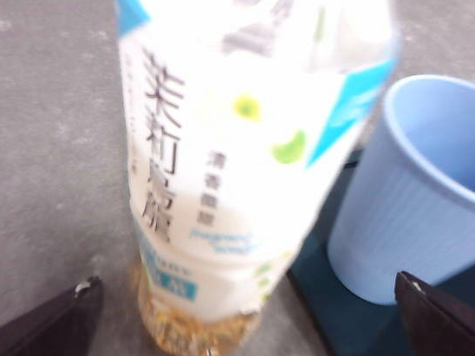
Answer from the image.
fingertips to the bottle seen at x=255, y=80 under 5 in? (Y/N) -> Y
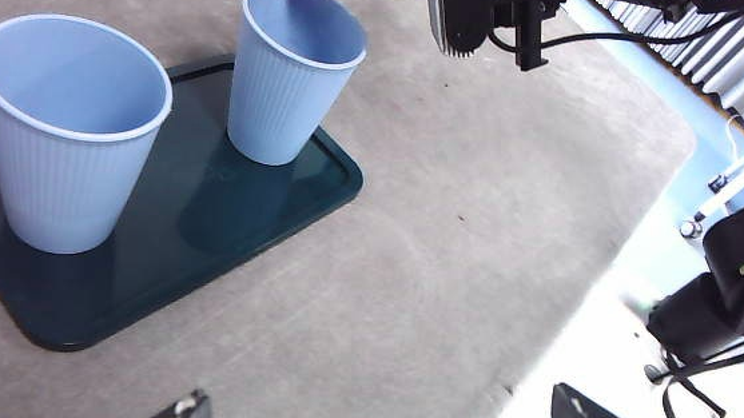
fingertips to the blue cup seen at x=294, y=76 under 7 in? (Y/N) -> N
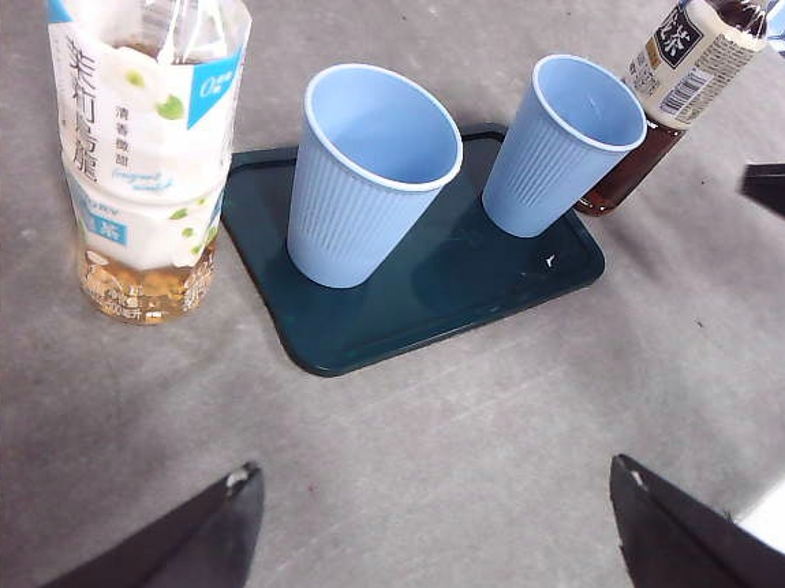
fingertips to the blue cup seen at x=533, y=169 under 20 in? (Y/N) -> Y
